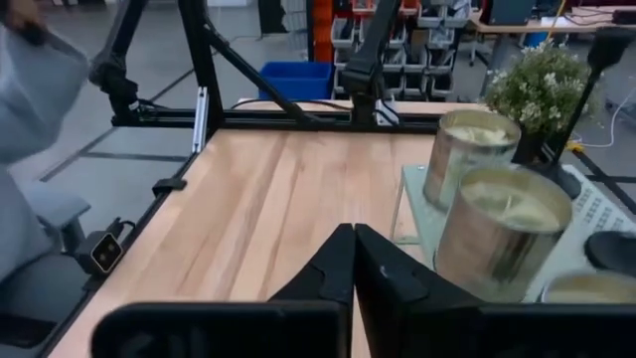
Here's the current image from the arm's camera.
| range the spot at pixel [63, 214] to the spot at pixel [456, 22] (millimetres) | 2256 |
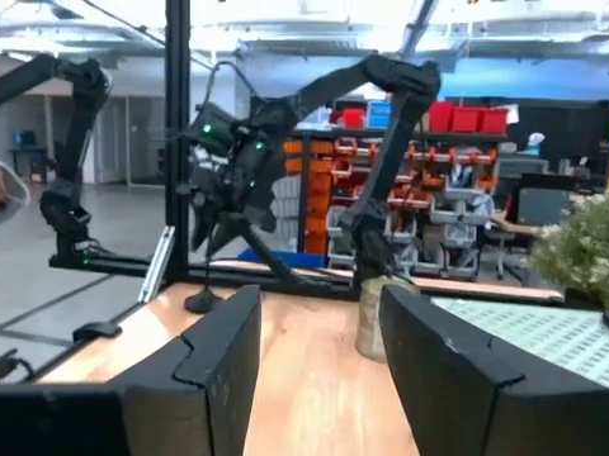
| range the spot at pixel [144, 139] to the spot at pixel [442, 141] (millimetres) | 3645 |
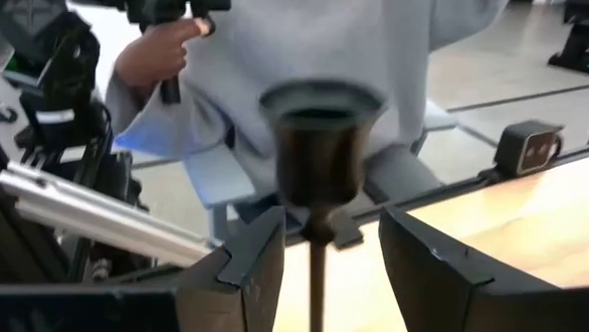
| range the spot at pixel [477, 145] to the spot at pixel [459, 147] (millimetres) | 138 |
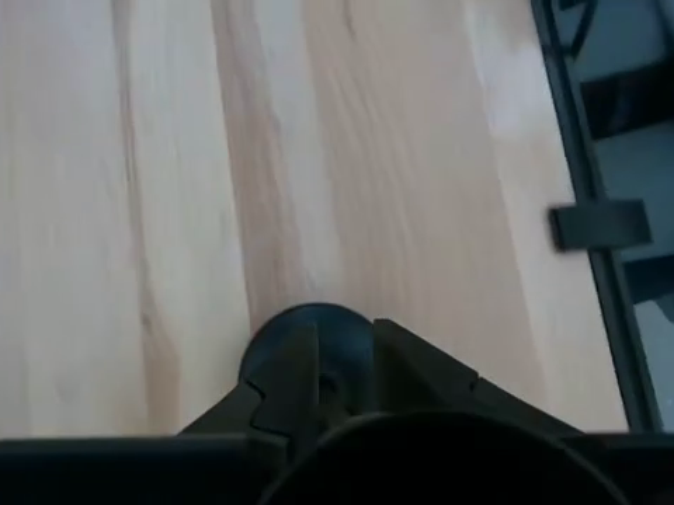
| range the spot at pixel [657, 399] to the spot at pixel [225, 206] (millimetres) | 253 |
